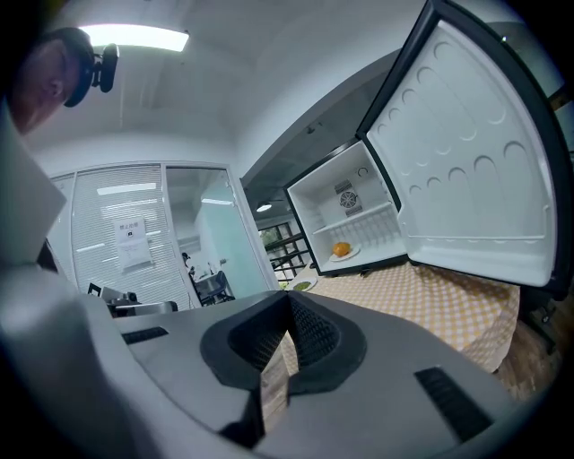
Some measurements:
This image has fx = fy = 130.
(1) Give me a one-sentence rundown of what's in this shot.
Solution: A wrist or hand-held gripper camera looks across an office-like room at a small white-lined cabinet on a checkered cloth, with an orange-coloured item on a plate inside and part of a person's head at the upper left.
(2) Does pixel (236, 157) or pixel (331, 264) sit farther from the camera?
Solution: Pixel (236, 157).
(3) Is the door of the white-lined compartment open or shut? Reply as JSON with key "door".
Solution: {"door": "open"}
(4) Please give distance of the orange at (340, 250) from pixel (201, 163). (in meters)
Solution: 2.14m.
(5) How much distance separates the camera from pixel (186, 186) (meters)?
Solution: 1.67m.
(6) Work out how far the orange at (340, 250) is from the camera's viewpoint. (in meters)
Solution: 0.61m.
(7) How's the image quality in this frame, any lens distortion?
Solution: It's a wide fisheye view with strong curvature and dark corners, and it looks a bit soft.
